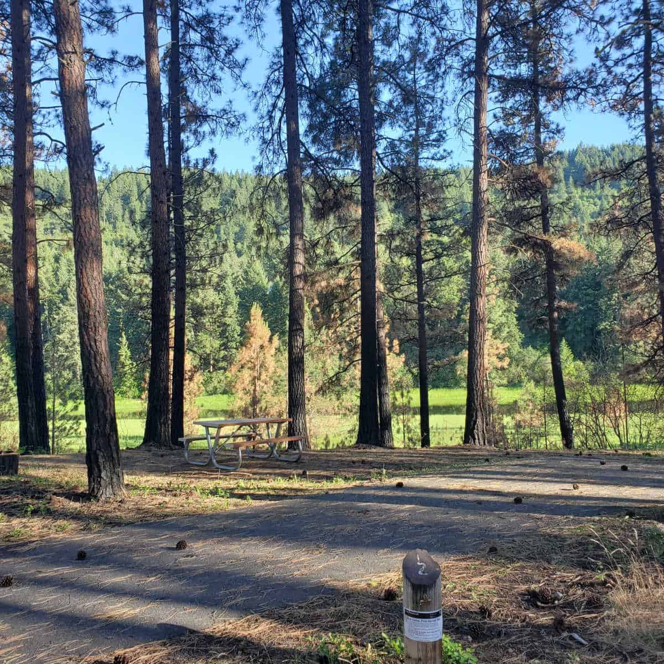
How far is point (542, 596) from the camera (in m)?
3.160
